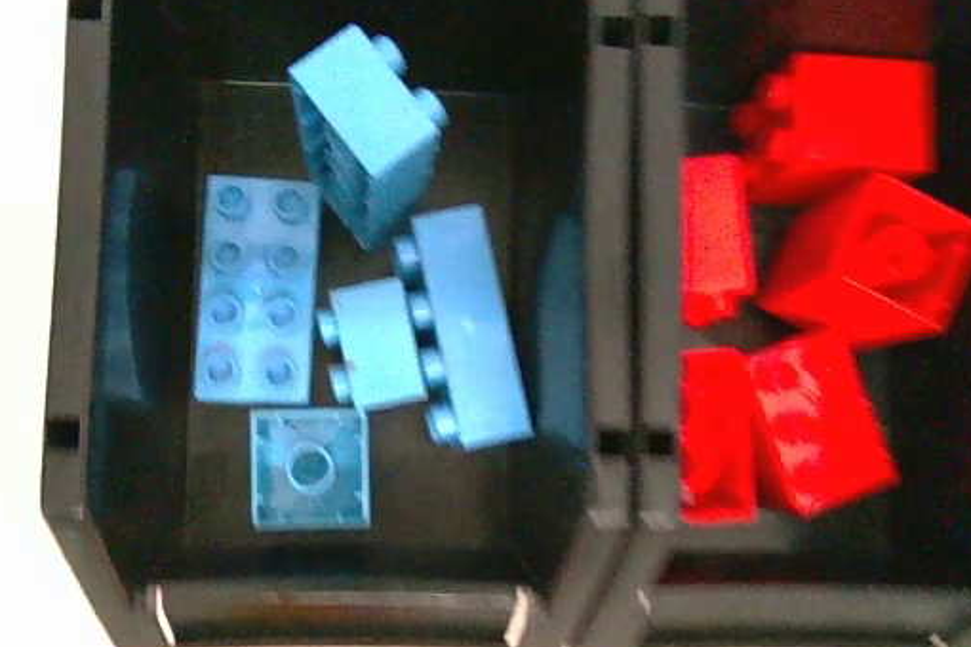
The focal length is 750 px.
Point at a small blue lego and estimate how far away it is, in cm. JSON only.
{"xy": [370, 132], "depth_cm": 16.9}
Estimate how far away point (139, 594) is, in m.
0.182
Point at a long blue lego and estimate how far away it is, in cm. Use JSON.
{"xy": [446, 255], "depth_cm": 20.2}
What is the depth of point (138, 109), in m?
0.173
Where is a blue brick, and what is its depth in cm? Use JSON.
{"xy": [259, 221], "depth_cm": 21.1}
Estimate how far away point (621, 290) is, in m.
0.159
